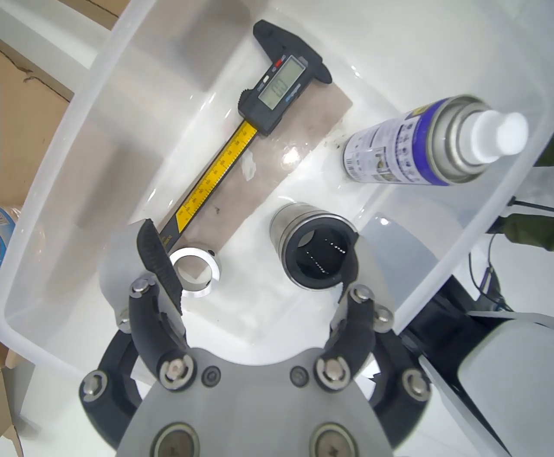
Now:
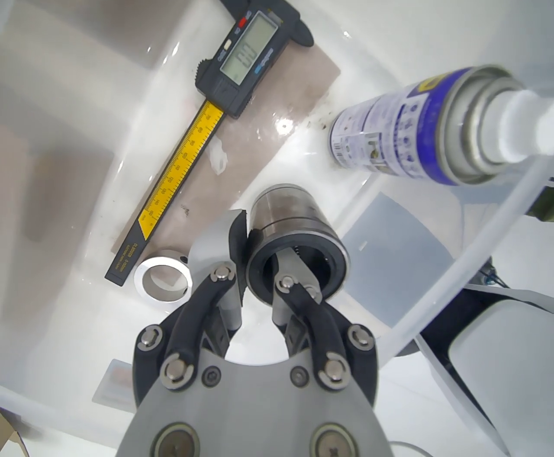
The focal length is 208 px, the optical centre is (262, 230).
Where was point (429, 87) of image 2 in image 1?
[420, 111]
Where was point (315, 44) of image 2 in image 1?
[333, 82]
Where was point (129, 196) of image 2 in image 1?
[170, 194]
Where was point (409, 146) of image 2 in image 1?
[407, 154]
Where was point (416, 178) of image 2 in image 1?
[414, 181]
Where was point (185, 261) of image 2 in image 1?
[212, 254]
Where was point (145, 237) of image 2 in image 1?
[179, 230]
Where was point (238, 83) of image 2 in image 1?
[271, 108]
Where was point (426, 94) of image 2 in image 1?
[418, 116]
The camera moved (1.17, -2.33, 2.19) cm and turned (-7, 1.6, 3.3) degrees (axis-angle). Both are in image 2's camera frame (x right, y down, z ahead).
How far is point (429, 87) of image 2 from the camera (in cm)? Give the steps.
Match in image 1: (420, 111)
Lens distortion: too large to triangulate
Depth by eye ~ 7.4 cm
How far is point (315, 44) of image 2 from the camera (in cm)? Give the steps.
Match in image 1: (333, 82)
Lens distortion: too large to triangulate
Depth by eye ~ 13.3 cm
